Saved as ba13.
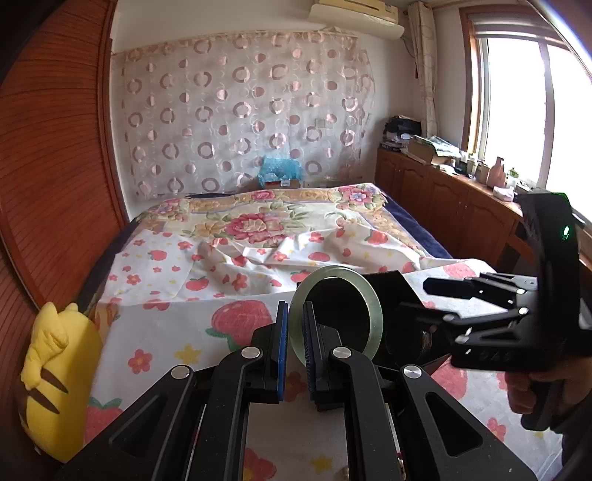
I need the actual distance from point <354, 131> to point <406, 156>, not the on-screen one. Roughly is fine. About 0.5 m.
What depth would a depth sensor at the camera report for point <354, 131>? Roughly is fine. About 1.8 m.
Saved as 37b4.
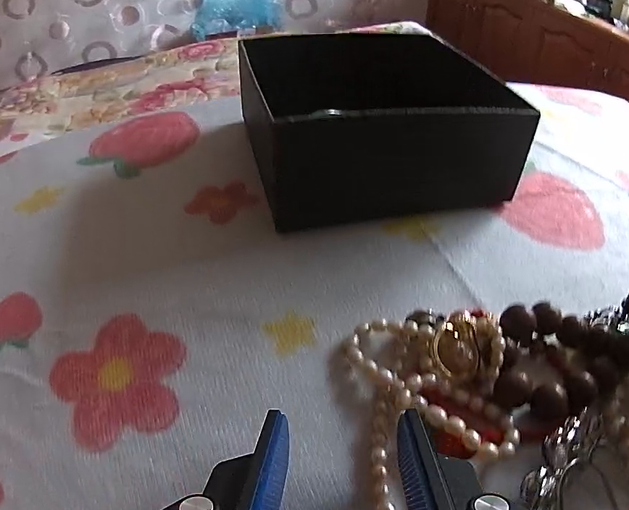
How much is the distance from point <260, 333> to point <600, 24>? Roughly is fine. About 1.6 m.
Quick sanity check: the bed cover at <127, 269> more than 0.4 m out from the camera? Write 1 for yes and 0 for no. 0
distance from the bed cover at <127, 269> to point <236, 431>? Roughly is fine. About 0.1 m.
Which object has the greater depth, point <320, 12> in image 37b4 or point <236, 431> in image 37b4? Point <320, 12> in image 37b4.
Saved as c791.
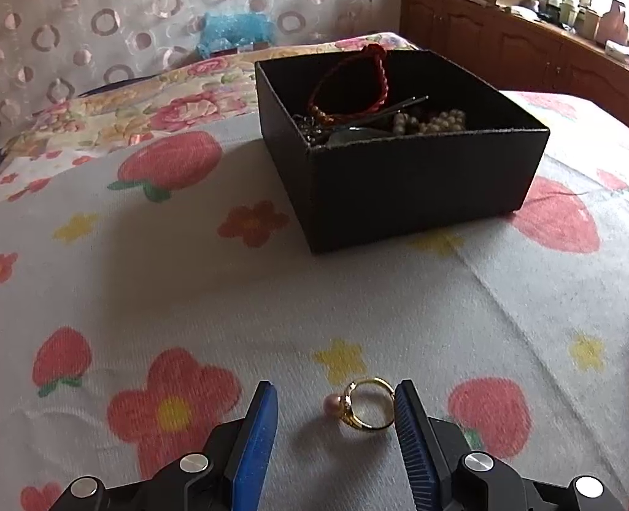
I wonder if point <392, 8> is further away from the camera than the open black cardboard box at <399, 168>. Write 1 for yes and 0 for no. 1
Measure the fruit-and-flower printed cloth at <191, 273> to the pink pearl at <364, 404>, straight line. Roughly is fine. About 0.1 m.
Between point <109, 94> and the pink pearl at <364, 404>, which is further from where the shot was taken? Point <109, 94>.
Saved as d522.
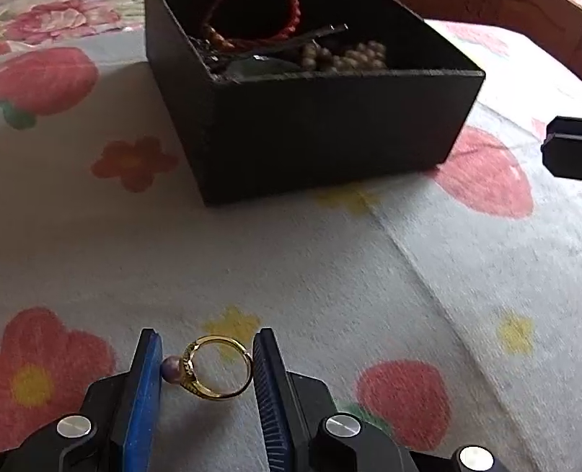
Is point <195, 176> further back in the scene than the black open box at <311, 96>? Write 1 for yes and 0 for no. 1
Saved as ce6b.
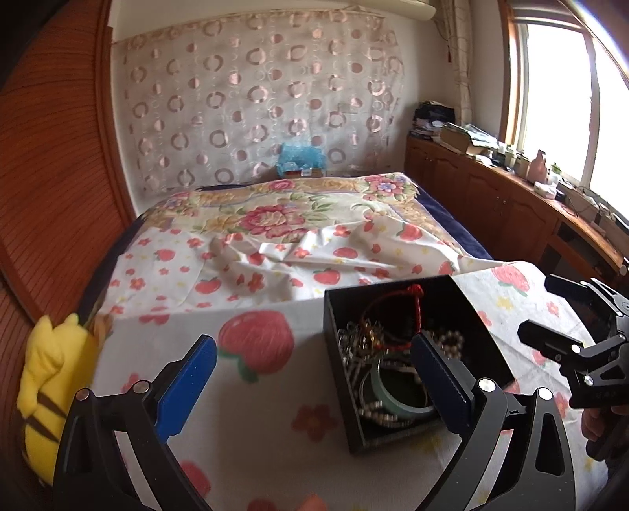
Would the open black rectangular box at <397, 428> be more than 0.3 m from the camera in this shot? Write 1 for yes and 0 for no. 0
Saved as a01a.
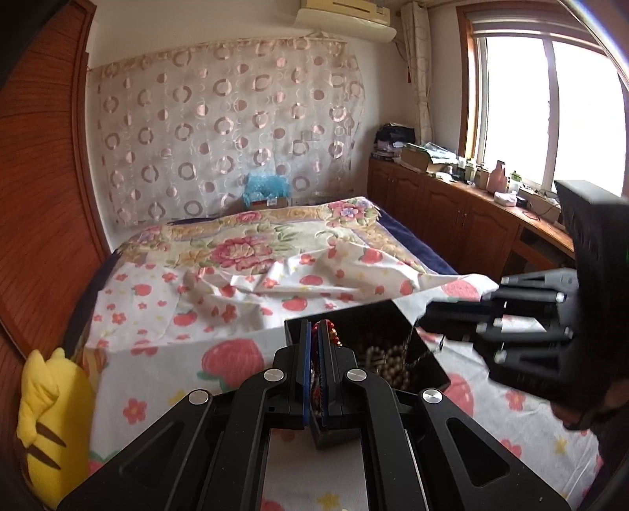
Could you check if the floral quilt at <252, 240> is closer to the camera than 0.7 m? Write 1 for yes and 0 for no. 0
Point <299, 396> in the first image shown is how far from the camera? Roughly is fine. About 0.2 m.
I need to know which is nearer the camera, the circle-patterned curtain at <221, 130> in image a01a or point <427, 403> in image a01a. Point <427, 403> in image a01a.
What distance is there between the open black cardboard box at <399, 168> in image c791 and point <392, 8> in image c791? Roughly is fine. About 2.3 m.
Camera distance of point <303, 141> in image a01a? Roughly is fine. About 1.8 m.
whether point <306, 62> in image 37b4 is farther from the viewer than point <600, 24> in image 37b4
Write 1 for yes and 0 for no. 0
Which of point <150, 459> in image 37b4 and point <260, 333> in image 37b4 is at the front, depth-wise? Point <150, 459> in image 37b4.
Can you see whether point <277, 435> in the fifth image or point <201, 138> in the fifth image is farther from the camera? Point <201, 138> in the fifth image.
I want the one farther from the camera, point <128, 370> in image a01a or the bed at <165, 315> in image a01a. The bed at <165, 315> in image a01a.
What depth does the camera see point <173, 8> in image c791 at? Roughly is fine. About 1.5 m.
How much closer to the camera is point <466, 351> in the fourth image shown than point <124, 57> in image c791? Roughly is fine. 1.4 m.
